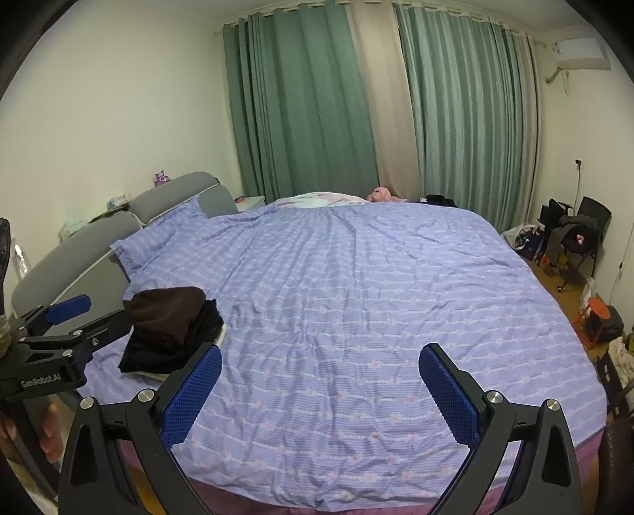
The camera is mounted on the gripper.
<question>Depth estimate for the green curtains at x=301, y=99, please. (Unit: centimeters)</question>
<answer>195.7</answer>
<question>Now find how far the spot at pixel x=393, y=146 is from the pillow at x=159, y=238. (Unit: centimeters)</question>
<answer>211.1</answer>
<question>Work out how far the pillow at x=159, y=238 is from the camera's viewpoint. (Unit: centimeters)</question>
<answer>109.8</answer>
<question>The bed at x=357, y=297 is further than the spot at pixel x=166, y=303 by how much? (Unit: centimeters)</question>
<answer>20.4</answer>
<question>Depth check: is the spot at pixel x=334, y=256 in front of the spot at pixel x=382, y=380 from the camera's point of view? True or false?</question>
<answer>false</answer>
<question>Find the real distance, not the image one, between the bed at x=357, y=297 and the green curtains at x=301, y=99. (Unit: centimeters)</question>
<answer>213.8</answer>
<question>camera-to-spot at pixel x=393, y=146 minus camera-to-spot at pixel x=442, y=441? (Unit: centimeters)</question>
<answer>167.1</answer>
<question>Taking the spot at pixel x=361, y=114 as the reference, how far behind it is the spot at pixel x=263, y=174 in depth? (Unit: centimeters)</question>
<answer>46.5</answer>
